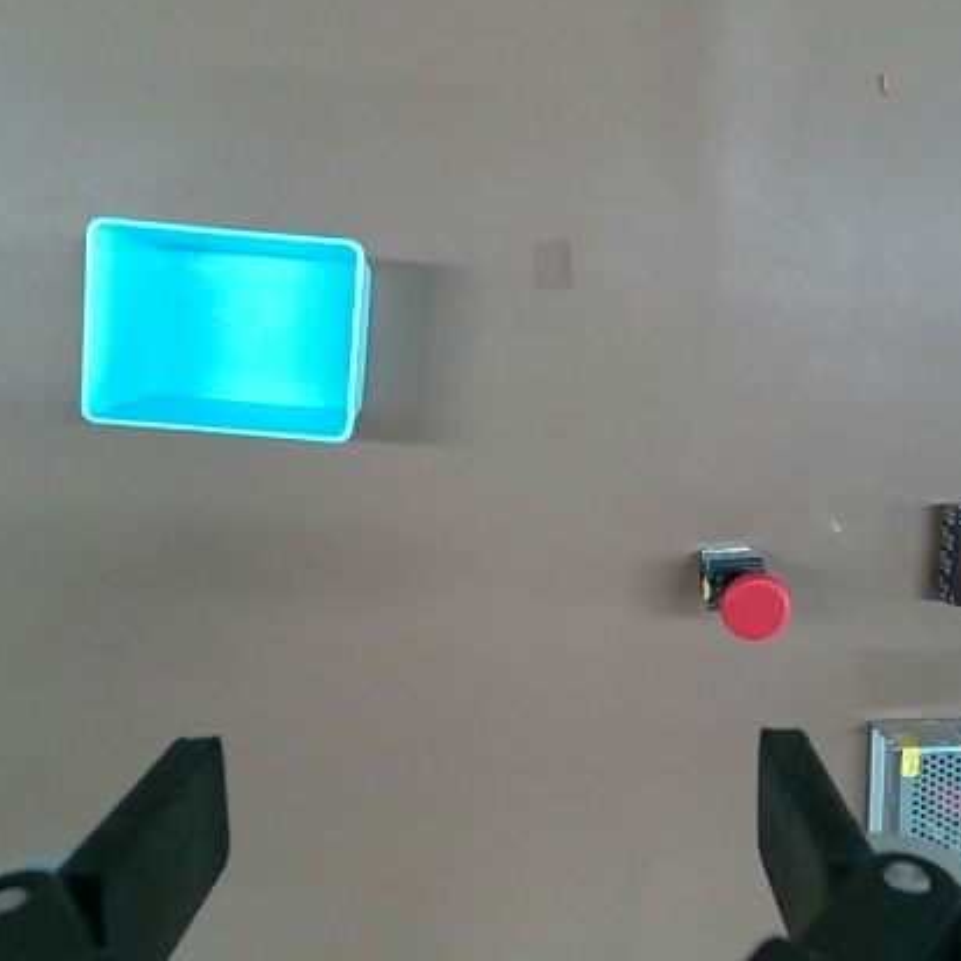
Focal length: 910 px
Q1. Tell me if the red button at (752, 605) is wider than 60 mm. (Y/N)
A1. N

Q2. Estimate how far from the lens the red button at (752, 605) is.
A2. 503 mm

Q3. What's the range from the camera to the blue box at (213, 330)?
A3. 547 mm

